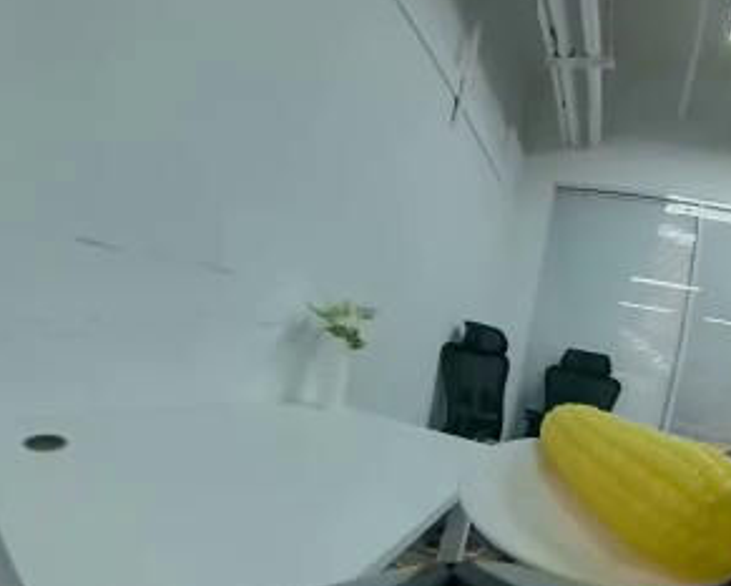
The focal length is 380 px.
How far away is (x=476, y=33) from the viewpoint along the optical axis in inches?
76.83

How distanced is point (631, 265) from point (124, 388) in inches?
121.47

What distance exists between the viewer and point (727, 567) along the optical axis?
73 mm

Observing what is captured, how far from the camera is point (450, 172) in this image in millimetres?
1934

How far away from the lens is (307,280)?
1.182 meters

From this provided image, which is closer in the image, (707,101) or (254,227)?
(254,227)

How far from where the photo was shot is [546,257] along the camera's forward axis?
284.3 cm

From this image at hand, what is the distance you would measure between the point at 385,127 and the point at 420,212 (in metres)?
0.428

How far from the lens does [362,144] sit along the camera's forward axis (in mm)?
1337

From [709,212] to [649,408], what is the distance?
161.2 centimetres

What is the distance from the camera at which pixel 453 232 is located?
203.2 cm

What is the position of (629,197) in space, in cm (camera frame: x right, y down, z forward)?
(201.5, -85.1, 258.5)

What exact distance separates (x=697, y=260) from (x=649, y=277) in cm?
40.3

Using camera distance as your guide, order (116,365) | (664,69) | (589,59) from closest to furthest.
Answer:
1. (116,365)
2. (589,59)
3. (664,69)

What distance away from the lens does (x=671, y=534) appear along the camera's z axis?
0.087 meters

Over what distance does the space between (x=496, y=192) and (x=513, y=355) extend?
1.237m

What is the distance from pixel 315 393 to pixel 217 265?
0.541 meters

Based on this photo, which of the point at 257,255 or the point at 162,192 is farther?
the point at 257,255

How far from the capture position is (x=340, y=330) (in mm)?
1113

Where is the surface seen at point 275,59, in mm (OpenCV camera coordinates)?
(-253, -628, 994)

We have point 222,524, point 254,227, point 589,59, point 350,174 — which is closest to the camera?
point 222,524

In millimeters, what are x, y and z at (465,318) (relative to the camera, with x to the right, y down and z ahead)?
(630, 148, 2346)
